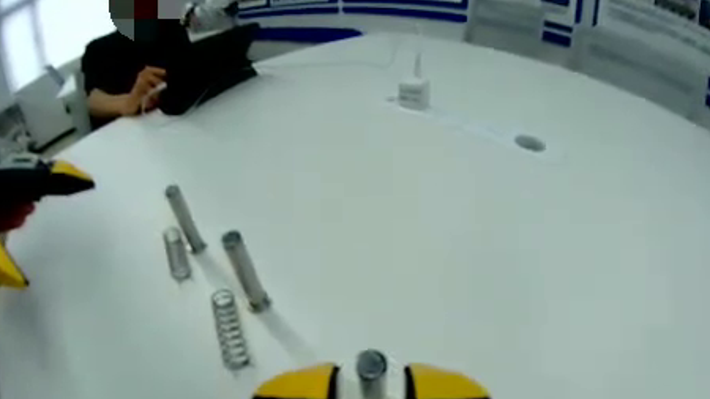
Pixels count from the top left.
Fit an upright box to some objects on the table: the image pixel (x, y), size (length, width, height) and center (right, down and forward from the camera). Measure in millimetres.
1. metal cylinder: [235, 249]; [13, 9, 56]; [-61, 44, 182] mm

